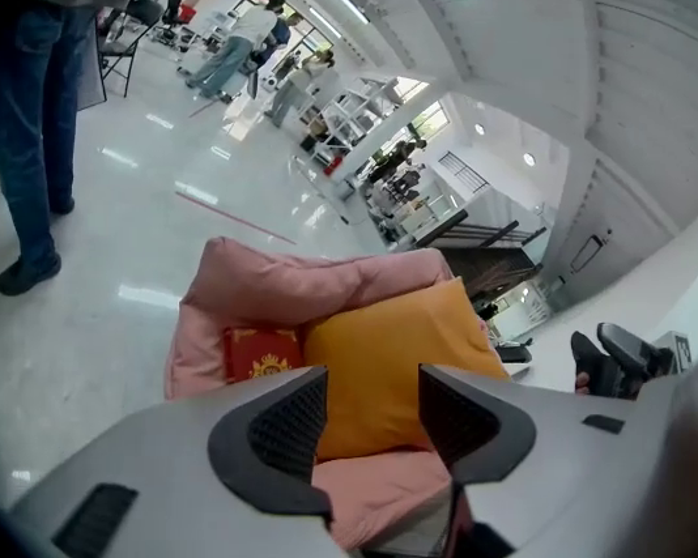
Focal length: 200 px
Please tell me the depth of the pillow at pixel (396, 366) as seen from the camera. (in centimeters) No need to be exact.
43 centimeters or so.
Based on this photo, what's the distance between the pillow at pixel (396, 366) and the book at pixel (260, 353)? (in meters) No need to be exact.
Around 0.31 meters, point to point.
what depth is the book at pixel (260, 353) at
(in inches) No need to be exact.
17 inches, roughly.
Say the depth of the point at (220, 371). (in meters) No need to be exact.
I'd estimate 0.37 meters.
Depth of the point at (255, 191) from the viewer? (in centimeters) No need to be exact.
Approximately 161 centimeters.
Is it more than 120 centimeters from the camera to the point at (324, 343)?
No.
